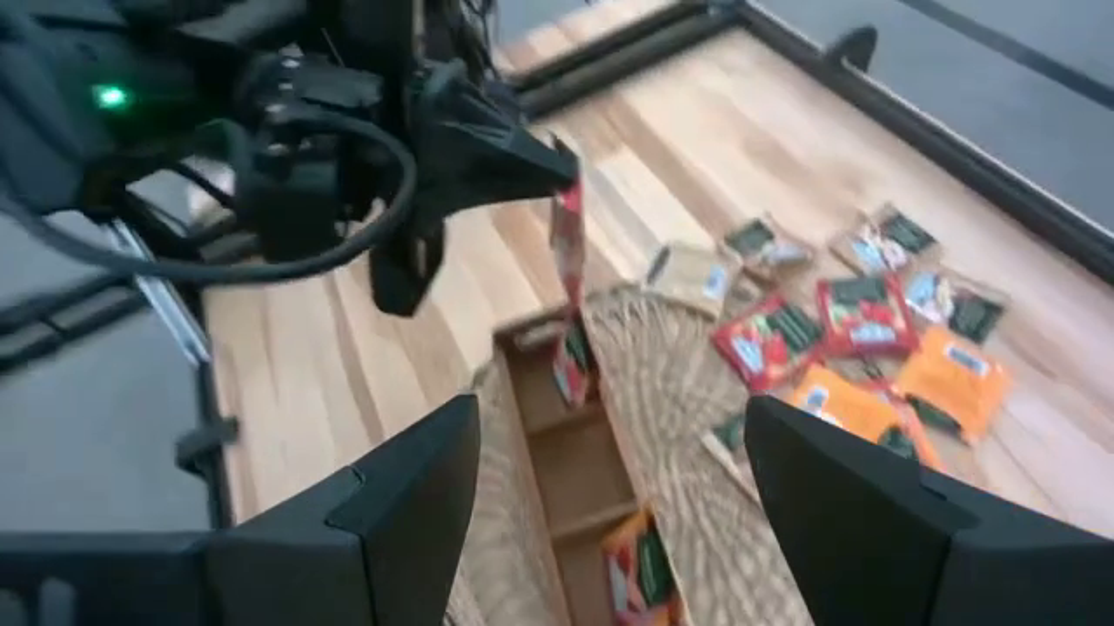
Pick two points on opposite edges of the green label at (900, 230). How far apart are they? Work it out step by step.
Physical size ≈ 4.3 cm
Opposite edges: (885, 220), (927, 248)
Size in the image = √((927 - 885)² + (248 - 220)²) = 50 px
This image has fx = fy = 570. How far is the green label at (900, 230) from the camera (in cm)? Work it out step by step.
Depth = focal length × physical size / size in the image = 570 × 4.3 / 50 = 49.0 cm
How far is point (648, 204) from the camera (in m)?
0.581
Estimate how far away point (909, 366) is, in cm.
43.2
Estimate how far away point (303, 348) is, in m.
0.563
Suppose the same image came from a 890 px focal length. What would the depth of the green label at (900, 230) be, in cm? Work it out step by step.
Depth = focal length × physical size / size in the image = 890 × 4.3 / 50 = 76.5 cm
